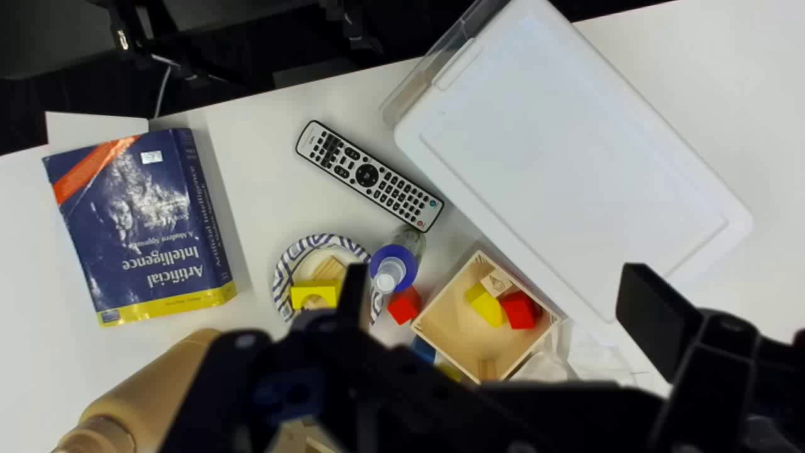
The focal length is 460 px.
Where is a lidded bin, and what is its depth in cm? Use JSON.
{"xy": [571, 158], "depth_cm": 48.1}
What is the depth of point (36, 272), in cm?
68.0
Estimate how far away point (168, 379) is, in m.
0.55
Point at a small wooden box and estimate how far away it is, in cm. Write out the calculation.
Position in the image: (462, 321)
Endpoints: (444, 285), (526, 358)
Size in the image = √((526 - 444)² + (358 - 285)²) = 110 px
True size ≈ 14.1 cm
Distance = focal length · true size / size in the image = 460 · 14.1 / 110 = 59.0 cm
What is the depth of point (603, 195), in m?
0.49
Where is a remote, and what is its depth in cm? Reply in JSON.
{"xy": [369, 177], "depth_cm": 60.3}
